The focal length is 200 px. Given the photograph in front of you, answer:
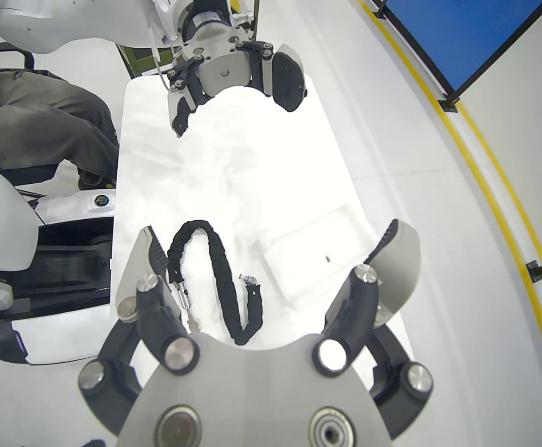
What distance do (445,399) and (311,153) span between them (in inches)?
57.19

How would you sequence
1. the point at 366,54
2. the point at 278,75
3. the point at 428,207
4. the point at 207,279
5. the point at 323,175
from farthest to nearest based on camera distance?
the point at 366,54, the point at 428,207, the point at 323,175, the point at 207,279, the point at 278,75

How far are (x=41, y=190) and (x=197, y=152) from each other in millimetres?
1171

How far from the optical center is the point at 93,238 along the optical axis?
77.1cm

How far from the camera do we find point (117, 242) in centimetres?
43.2

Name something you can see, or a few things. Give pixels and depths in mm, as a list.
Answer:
- key (193, 324): 390 mm

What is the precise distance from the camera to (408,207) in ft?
4.119

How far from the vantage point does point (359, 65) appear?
1636 millimetres

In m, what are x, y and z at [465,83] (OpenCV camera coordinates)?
(1.558, -0.997, 1.388)

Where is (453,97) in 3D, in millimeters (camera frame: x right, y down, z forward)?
(1553, -948, 1507)

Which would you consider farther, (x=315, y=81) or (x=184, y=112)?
(x=315, y=81)

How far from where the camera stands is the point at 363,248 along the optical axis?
1.529 feet

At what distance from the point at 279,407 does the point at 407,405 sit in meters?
0.045

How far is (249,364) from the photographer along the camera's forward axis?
56 millimetres

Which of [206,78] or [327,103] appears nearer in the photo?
[206,78]

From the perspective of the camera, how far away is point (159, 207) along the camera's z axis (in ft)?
1.543

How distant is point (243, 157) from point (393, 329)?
1.779 feet

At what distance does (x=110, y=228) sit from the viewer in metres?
0.759
